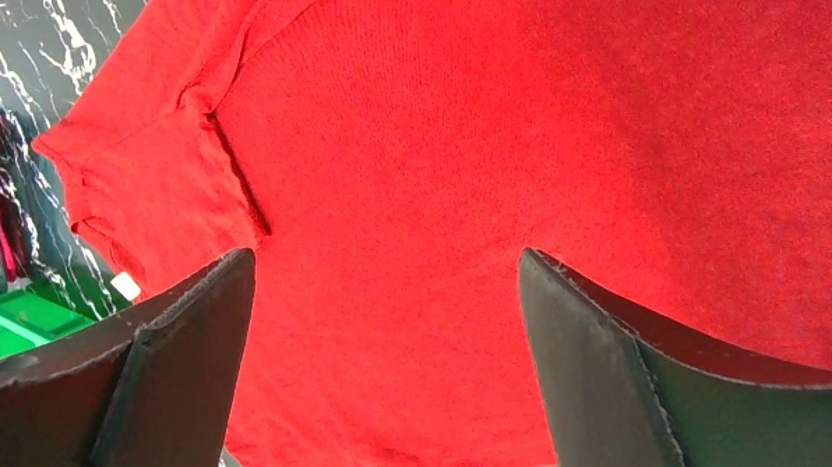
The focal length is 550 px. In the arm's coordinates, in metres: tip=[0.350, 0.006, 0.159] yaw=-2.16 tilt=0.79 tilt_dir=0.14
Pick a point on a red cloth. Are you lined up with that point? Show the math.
Red cloth: at (455, 57)
Spot straight below the gripper: (555, 152)
Offset right in the picture ≈ -0.054 m
Offset up in the picture ≈ 0.042 m
Picture right, in the arm's axes = (cos(yaw), sin(yaw)) = (cos(-2.16), sin(-2.16)) = (-0.556, -0.831)
Picture up, in the arm's axes = (-sin(yaw), cos(yaw)) = (0.831, -0.556)
Move = offset right × picture right + offset up × picture up = -0.054 × (-0.556, -0.831) + 0.042 × (0.831, -0.556) = (0.065, 0.022) m
Goal = tip + move = (0.350, 0.006) + (0.065, 0.022) = (0.415, 0.028) m
Distance to move = √(0.065² + 0.022²) = 0.069 m
Lined up (within 0.02 m)? 0.069 ≥ 0.02, so no
